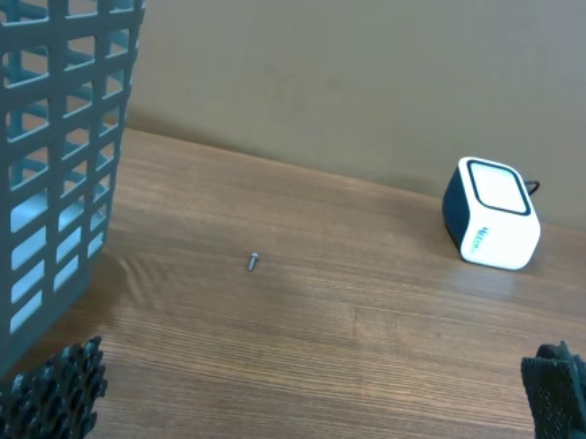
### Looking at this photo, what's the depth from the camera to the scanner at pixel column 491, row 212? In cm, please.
48.1cm

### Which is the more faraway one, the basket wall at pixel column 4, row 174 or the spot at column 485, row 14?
the spot at column 485, row 14

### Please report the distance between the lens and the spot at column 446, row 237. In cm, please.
53.7cm

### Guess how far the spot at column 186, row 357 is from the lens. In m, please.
0.305m

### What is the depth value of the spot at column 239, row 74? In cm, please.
57.3cm

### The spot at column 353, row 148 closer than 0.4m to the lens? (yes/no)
no

